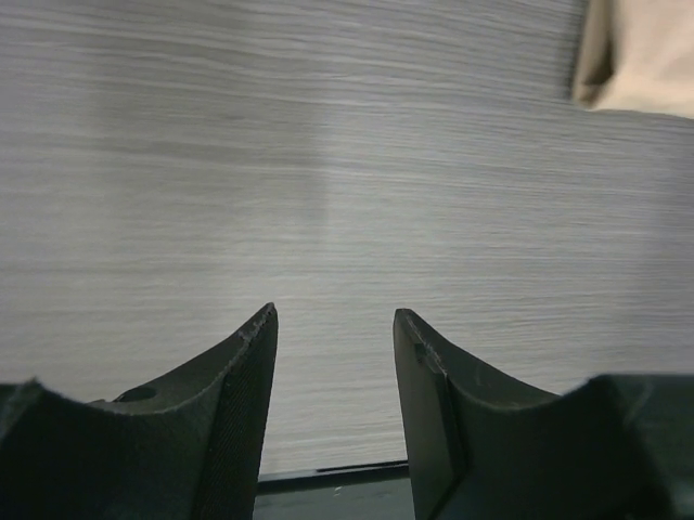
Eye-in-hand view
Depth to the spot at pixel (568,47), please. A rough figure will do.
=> around 9 inches
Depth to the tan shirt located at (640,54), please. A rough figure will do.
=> around 9 inches
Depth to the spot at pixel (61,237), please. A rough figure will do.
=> around 9 inches
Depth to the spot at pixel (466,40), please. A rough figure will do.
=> around 9 inches
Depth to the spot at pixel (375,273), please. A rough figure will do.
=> around 11 inches
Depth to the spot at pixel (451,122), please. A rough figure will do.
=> around 10 inches
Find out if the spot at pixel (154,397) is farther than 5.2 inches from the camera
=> nope
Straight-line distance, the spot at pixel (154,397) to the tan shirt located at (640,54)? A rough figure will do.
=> around 11 inches
